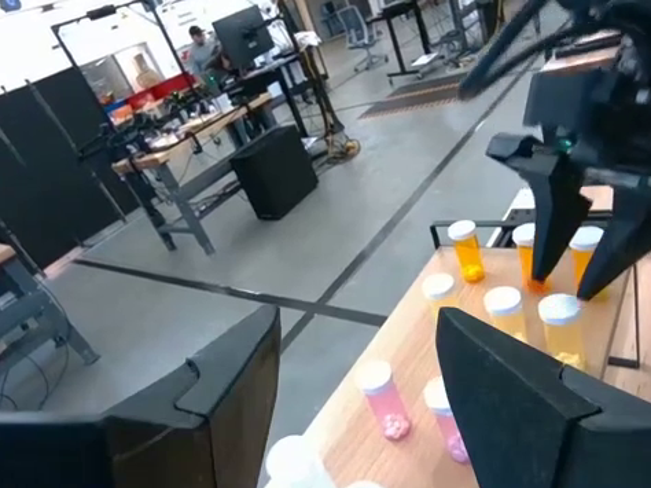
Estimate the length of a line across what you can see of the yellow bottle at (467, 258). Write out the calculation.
Actual span ≈ 6.6 cm
Edges: (460, 222), (472, 283)
Span in pixels = √((472 − 460)² + (283 − 222)²) = 62 px
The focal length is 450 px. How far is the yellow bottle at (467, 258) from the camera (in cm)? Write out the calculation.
Depth = focal length × actual span / span in pixels = 450 × 6.6 / 62 = 47.9 cm
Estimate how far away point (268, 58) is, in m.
3.874
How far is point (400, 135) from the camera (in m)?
4.104
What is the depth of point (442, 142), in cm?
359.4
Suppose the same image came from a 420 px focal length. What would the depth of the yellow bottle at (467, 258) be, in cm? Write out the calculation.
Depth = focal length × actual span / span in pixels = 420 × 6.6 / 62 = 44.7 cm
